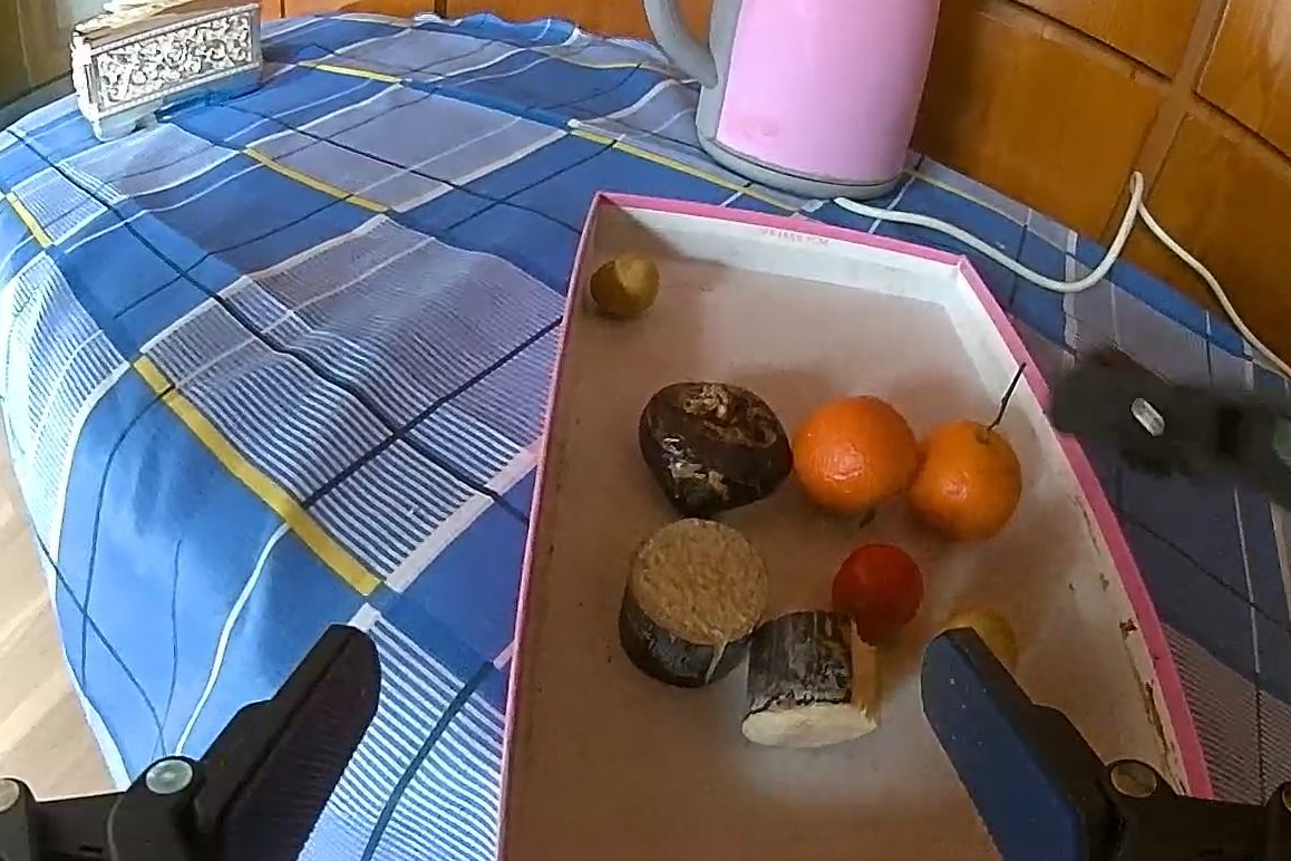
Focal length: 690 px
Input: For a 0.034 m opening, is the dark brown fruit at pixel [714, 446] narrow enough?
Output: no
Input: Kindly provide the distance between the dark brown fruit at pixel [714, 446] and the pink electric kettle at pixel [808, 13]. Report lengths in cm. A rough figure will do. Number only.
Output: 28
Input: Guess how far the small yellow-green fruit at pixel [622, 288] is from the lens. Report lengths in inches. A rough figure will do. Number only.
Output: 10
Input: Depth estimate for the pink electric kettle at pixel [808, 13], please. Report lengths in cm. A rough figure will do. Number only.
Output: 33
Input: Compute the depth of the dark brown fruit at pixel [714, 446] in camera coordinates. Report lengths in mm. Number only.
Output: 202
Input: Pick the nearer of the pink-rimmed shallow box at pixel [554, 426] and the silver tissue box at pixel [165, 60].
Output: pink-rimmed shallow box
